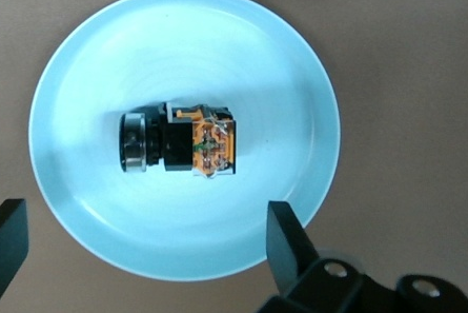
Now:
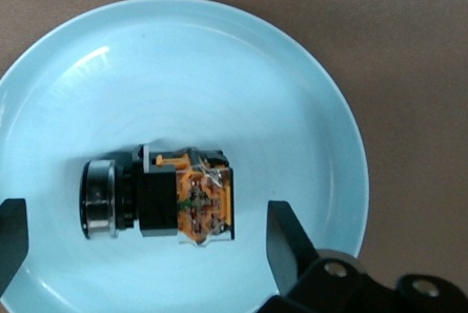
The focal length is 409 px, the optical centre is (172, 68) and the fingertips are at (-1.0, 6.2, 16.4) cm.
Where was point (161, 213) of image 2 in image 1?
[180, 153]
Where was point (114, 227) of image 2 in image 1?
[145, 163]
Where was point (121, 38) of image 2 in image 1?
[147, 18]
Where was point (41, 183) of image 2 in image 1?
[85, 130]
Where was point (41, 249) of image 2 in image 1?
[85, 181]
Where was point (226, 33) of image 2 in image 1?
[230, 14]
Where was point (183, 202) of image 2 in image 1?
[197, 145]
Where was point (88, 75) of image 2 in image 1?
[122, 47]
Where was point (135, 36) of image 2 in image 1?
[158, 16]
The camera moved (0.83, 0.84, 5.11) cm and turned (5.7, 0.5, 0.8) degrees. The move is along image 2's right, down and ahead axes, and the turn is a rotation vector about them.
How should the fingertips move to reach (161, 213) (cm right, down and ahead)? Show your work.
Match in image 1: (180, 153)
Lens distortion: small
Corrected for the turn = (180, 153) rotated by (-5.7, -0.5, -0.8) degrees = (178, 196)
Disparity in x = 178 - 161 = 17 px
Pixels from centre = 178 - 172 = 6 px
Depth = (focal length * move right - pixels from centre * move ahead) / disparity = (409 * 0.83 - 6 * 5.11) / 17 = (339.47 - 30.66) / 17 = 308.81 / 17 = 18.2 cm
Right of the camera = (x - centre x) * depth / focal length = (161 - 172) * 18.2 / 409 = -0.5 cm
Down from the camera = (y - centre y) * depth / focal length = (213 - 68) * 18.2 / 409 = 6.5 cm
Offset = (right, down, depth) - fingertips = (-0.5, 6.5, 18.2) - (-1.0, 6.2, 16.4) = (0.5, 0.3, 1.8) cm
Is that point where the fingertips would close? no
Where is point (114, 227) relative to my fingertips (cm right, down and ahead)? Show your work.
Match in image 1: (145, 163)
Lens distortion: small
Corrected for the turn = (145, 163) rotated by (-5.7, -0.5, -0.8) degrees = (142, 208)
Disparity in x = 142 - 114 = 28 px
Pixels from centre = 142 - 172 = -30 px
Depth = (focal length * move right - pixels from centre * move ahead) / disparity = (409 * 0.83 - (-30) * 5.11) / 28 = (339.47 - (-153.3)) / 28 = 492.77 / 28 = 17.6 cm
Right of the camera = (x - centre x) * depth / focal length = (114 - 172) * 17.6 / 409 = -2.5 cm
Down from the camera = (y - centre y) * depth / focal length = (227 - 68) * 17.6 / 409 = 6.8 cm
Offset = (right, down, depth) - fingertips = (-2.5, 6.8, 17.6) - (-1.0, 6.2, 16.4) = (-1.5, 0.6, 1.2) cm
Is that point where the fingertips would close? maybe
